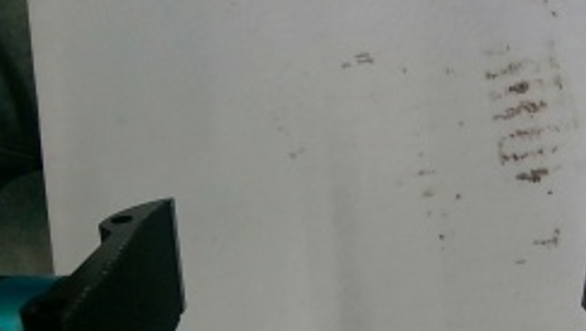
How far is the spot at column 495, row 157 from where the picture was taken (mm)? 256 millimetres
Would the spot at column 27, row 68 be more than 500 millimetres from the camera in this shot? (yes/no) no
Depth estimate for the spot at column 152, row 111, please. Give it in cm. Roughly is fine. 26 centimetres
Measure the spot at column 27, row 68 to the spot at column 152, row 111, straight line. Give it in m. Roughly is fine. 0.19 metres
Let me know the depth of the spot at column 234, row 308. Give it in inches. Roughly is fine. 10 inches
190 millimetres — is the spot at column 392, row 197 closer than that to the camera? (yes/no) no
